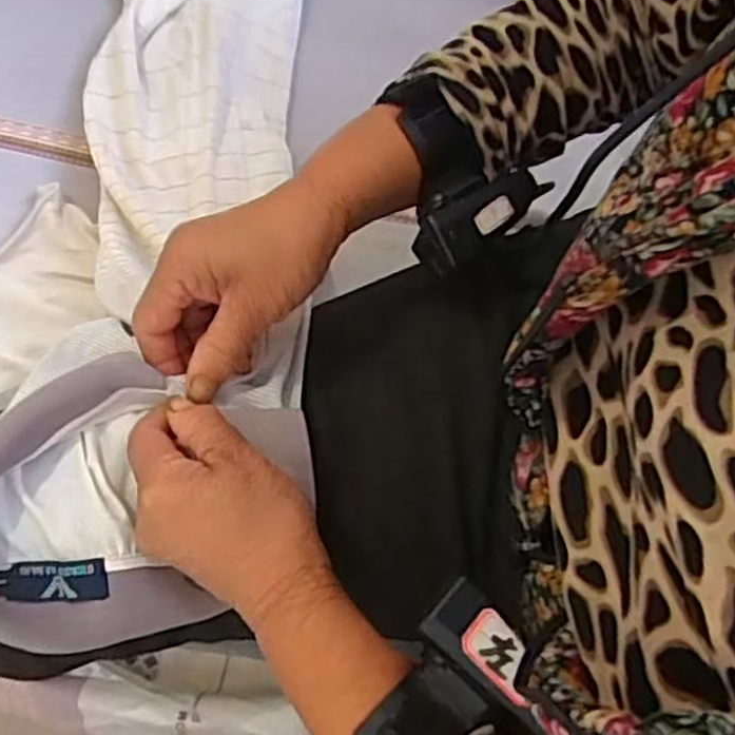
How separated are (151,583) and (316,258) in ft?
0.577

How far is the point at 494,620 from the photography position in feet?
1.113

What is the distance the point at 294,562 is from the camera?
1.126 feet

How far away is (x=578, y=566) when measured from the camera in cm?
30.9

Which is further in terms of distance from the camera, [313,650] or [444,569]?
[444,569]

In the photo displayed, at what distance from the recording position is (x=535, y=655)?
31.0 centimetres

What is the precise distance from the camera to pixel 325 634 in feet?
1.076

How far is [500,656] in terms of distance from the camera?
0.335 m

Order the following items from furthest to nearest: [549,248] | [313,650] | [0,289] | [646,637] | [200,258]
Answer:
[0,289] > [549,248] > [200,258] > [313,650] > [646,637]

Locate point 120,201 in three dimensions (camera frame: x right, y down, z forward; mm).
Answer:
(-169, -113, 528)

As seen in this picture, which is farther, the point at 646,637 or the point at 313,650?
the point at 313,650

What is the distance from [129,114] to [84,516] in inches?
13.06

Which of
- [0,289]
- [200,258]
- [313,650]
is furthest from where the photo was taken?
[0,289]

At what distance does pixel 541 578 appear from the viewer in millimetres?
366

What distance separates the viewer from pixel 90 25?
0.666 m

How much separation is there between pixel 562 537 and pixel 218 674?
0.290 metres

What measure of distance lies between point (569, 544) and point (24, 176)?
1.588 ft

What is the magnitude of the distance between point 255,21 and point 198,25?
50mm

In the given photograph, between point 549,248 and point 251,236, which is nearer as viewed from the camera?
point 251,236

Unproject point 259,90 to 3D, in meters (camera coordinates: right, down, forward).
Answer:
(-0.085, -0.216, 0.612)

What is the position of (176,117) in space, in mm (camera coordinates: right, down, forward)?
(-142, -184, 574)

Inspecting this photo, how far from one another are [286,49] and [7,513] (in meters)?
0.426

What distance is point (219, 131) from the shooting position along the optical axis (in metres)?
0.572
